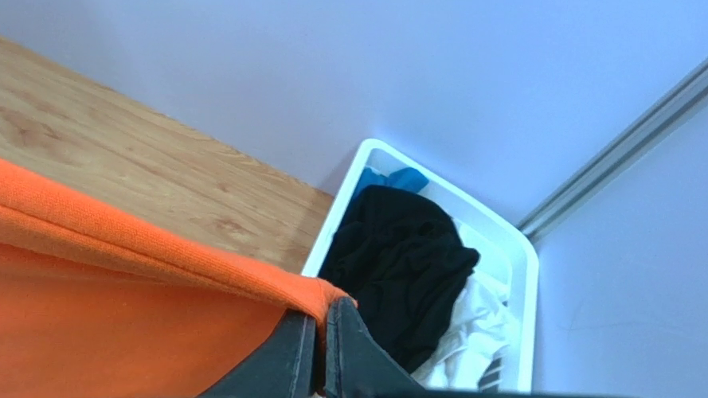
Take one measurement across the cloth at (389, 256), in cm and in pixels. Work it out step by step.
Physical size: about 18.2 cm
Edges: (346, 212), (449, 316)
Size in the image = sqrt((449 - 346)^2 + (316 - 212)^2) = 146 px
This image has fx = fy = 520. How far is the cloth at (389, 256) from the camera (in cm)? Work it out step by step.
Depth = focal length * physical size / size in the image = 520 * 18.2 / 146 = 64.8 cm
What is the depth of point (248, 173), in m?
0.827
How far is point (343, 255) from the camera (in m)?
0.621
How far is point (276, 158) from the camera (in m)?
0.841
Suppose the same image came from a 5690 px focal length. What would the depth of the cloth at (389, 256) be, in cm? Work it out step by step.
Depth = focal length * physical size / size in the image = 5690 * 18.2 / 146 = 709.3 cm
